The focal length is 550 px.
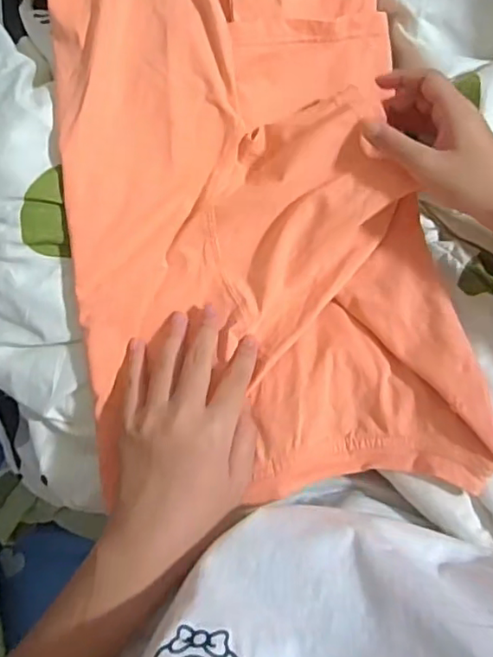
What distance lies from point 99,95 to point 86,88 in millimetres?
10

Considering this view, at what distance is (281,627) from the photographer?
0.979 ft

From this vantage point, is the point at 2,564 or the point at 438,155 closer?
the point at 438,155

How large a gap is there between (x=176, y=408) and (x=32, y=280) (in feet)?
0.473

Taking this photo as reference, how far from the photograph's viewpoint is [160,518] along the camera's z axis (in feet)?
1.105

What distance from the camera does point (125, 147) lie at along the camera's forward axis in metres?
0.382

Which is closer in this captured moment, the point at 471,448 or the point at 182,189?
the point at 471,448

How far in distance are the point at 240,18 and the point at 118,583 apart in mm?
389

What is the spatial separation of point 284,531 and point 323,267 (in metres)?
0.186

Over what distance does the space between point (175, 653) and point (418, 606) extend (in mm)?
115

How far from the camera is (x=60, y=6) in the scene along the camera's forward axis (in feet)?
1.264

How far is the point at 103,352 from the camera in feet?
1.296

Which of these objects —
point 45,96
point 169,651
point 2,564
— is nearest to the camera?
point 169,651

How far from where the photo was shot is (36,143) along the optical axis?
1.226 ft

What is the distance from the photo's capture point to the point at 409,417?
38.3cm

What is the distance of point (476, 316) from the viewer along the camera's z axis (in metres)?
0.422

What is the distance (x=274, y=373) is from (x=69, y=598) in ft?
0.598

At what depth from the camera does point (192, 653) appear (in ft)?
0.937

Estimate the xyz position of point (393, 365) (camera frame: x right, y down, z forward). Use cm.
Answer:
(10.1, 2.1, 39.6)

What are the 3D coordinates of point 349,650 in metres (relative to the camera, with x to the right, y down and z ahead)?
(0.048, 0.146, 0.291)

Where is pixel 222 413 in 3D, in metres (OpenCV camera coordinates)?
(-0.015, 0.048, 0.352)

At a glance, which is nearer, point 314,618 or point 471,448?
point 314,618

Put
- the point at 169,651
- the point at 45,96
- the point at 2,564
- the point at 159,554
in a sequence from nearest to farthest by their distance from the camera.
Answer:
the point at 169,651
the point at 159,554
the point at 45,96
the point at 2,564
